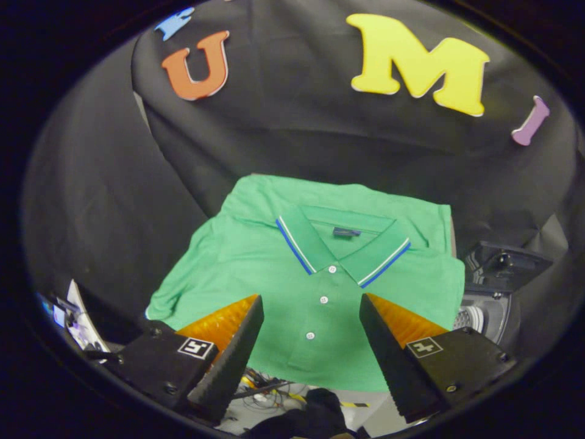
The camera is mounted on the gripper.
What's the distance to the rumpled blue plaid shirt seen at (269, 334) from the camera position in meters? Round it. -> not in this picture
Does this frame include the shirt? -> yes
